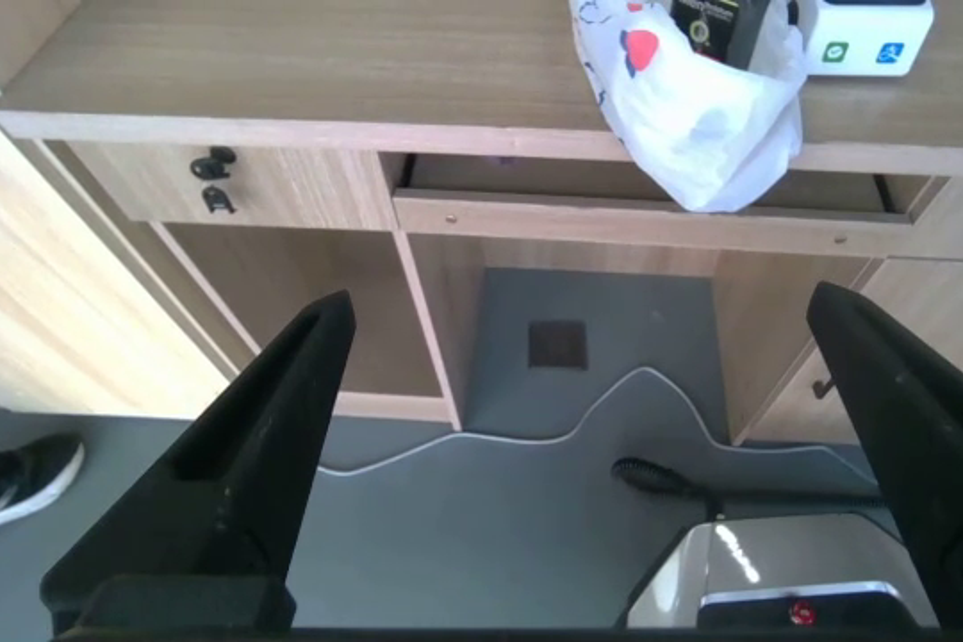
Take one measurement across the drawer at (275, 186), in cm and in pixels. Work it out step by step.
True size ≈ 27.3 cm
Endpoints: (101, 182), (392, 190)
Size in pixels = √((392 - 101)² + (190 - 182)²) = 291 px
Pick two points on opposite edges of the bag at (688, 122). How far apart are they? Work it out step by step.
True size ≈ 10.4 cm
Endpoints: (688, 41), (688, 209)
Size in pixels = 209 - 41 = 168 px
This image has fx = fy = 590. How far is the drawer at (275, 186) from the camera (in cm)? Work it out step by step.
Depth = focal length × true size / size in pixels = 590 × 27.3 / 291 = 55.4 cm
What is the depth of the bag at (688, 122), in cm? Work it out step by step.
Depth = focal length × true size / size in pixels = 590 × 10.4 / 168 = 36.5 cm
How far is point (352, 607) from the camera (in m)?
0.874
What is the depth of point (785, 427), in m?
0.898
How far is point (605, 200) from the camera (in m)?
0.535
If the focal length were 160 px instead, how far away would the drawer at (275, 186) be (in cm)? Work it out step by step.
Depth = focal length × true size / size in pixels = 160 × 27.3 / 291 = 15.0 cm
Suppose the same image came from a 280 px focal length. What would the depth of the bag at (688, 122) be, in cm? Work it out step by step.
Depth = focal length × true size / size in pixels = 280 × 10.4 / 168 = 17.3 cm
